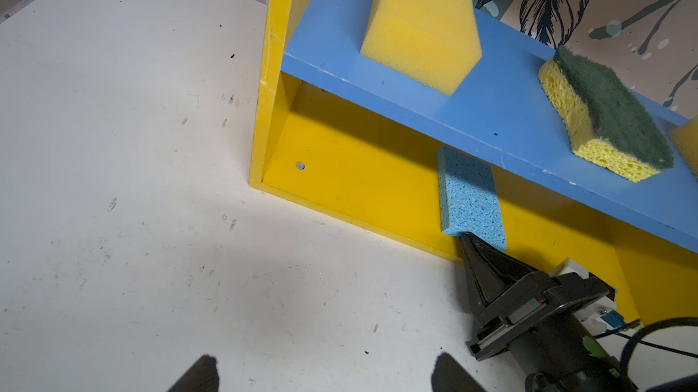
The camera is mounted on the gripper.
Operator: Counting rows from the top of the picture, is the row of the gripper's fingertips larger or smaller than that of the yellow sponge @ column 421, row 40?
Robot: Larger
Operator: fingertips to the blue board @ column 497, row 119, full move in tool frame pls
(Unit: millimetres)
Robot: 126 mm to the right, 53 mm up, 143 mm forward
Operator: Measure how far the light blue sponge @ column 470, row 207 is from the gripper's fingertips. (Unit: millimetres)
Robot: 288 mm
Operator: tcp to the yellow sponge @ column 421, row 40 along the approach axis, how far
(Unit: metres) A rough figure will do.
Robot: 0.13 m
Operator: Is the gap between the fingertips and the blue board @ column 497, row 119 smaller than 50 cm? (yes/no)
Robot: Yes
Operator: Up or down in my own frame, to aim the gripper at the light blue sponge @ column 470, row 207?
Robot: Down
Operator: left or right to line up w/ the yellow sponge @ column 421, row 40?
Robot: Right
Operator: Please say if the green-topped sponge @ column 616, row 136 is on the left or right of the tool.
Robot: Right
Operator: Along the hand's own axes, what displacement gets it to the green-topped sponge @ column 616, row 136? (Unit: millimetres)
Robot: 204 mm to the right, 45 mm up, 129 mm forward
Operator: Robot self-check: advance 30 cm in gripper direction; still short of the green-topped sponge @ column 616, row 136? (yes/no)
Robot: No
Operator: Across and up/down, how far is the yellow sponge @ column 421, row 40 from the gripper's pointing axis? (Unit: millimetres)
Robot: 61 mm to the right, 99 mm up
